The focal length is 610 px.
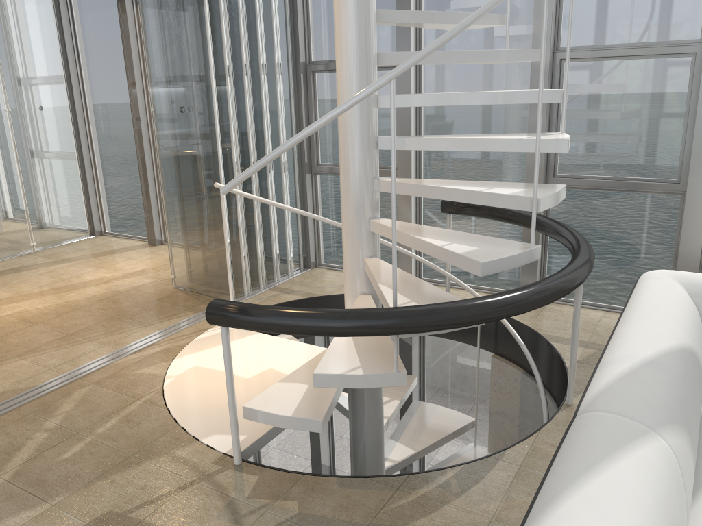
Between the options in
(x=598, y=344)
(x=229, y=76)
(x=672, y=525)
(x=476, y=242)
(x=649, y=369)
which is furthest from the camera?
(x=229, y=76)

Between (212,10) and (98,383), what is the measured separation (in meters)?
2.39

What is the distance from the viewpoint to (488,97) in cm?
291

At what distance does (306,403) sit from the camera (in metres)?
2.51

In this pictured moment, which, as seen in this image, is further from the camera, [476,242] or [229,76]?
[229,76]

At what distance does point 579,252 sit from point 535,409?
1.33 metres

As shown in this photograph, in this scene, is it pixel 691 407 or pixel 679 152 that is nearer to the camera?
pixel 691 407

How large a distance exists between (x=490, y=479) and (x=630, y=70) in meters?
2.54

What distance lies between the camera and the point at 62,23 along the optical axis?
5.78 meters

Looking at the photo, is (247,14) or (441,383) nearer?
(247,14)

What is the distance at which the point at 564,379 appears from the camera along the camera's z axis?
3.20 meters

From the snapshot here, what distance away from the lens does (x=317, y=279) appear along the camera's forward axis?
4733 mm

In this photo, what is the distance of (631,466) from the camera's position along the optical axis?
122 centimetres

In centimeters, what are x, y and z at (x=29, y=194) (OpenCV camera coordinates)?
(-301, -65, 569)

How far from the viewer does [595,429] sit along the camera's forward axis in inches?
52.9

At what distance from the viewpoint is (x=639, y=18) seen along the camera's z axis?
11.3ft

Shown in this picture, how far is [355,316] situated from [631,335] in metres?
0.87

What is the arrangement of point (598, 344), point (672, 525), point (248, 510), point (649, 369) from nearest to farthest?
1. point (672, 525)
2. point (649, 369)
3. point (248, 510)
4. point (598, 344)

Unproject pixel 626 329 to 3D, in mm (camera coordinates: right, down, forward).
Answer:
(848, 204, 1873)

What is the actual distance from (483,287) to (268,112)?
1.99 metres

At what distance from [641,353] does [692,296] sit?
72 centimetres

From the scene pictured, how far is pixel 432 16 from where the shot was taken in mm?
3104

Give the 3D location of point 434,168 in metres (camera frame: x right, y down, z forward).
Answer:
(0.60, -0.67, 4.31)
